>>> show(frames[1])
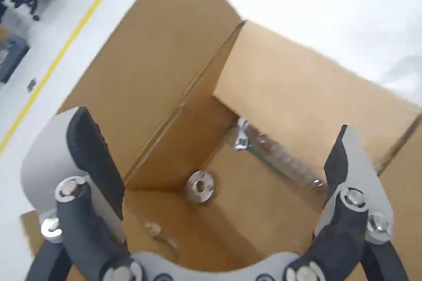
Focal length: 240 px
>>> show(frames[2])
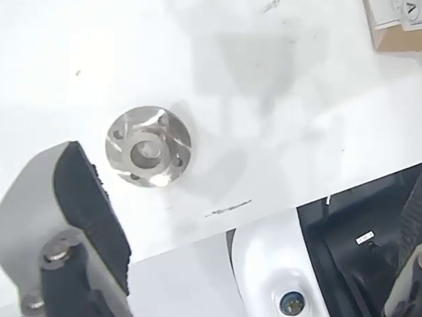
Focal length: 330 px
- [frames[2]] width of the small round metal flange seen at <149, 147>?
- 5.7 cm
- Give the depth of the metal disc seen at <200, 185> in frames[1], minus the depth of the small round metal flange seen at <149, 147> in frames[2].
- 25.1 cm
